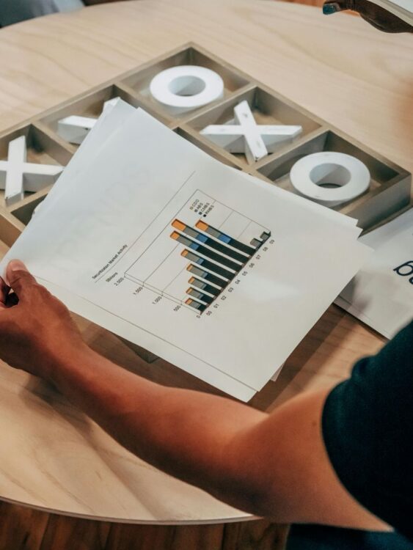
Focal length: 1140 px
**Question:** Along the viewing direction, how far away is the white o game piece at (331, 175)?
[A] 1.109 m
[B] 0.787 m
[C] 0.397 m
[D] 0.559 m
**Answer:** A

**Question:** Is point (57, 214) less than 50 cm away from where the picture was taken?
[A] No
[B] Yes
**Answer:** A

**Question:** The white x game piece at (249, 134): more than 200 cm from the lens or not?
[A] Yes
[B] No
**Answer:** B

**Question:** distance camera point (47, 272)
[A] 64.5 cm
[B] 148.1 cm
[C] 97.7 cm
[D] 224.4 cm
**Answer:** C

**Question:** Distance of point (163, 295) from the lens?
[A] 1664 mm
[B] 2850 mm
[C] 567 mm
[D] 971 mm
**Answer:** D

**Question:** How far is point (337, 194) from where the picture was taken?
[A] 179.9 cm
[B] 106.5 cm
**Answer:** B

